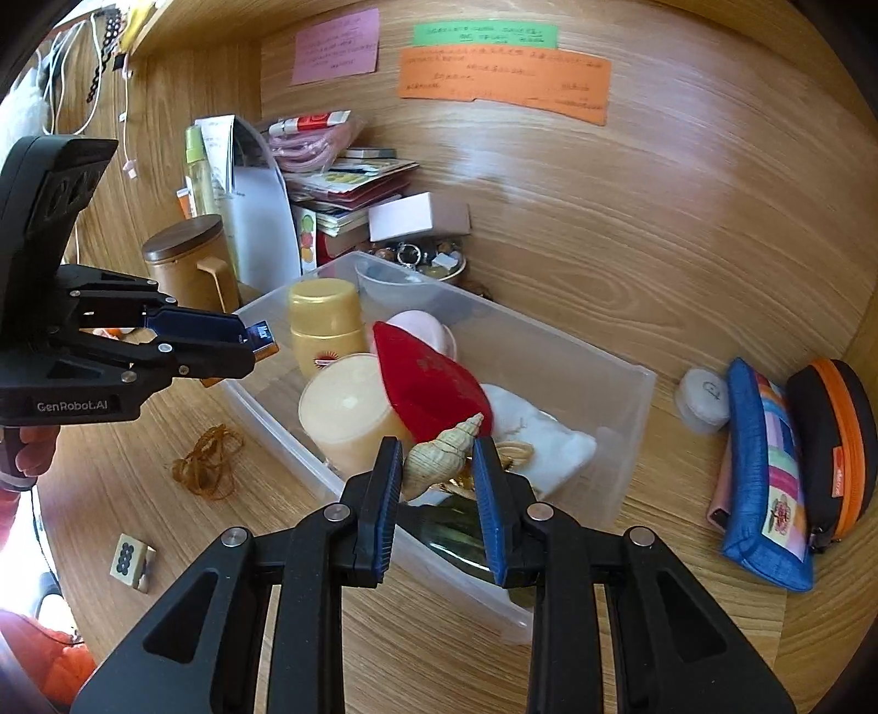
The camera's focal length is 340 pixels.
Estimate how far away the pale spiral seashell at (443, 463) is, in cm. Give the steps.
Physical size ≈ 1.6 cm
Edge pixels: (431, 440), (452, 479)
Size in pixels = sqrt((452 - 431)^2 + (479 - 440)^2) = 44 px
Distance = focal length * physical size / size in pixels = 340 * 1.6 / 44 = 12.4 cm
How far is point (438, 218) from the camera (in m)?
0.273
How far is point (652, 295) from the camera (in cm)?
26.0
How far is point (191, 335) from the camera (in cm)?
14.5
